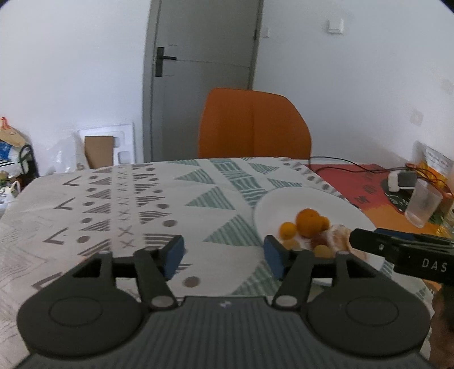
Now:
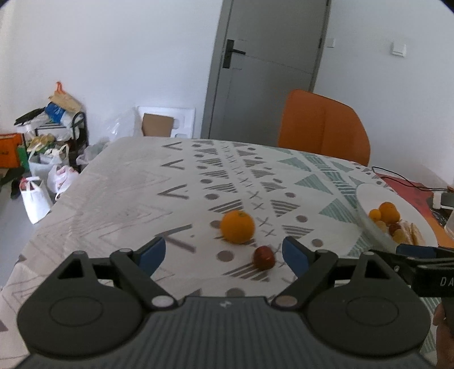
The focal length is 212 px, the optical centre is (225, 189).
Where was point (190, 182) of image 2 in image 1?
[71, 224]
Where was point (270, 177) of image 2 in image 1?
[155, 203]
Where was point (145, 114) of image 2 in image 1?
[86, 137]
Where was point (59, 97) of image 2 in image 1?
[5, 133]
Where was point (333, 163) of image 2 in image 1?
[251, 166]
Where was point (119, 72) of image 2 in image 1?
[56, 99]
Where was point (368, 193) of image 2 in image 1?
[282, 200]
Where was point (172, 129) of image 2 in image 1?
[113, 148]
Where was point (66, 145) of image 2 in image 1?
[16, 181]
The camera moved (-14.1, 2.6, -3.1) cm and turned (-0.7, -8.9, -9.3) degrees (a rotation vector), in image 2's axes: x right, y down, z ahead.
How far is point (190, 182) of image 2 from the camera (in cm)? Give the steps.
In image 1: (71, 224)
Lens distortion: too large to triangulate
Estimated depth ≈ 31.8 cm
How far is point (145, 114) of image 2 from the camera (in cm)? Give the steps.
In image 1: (86, 137)
Lens distortion: too large to triangulate
Estimated depth ≈ 147.6 cm
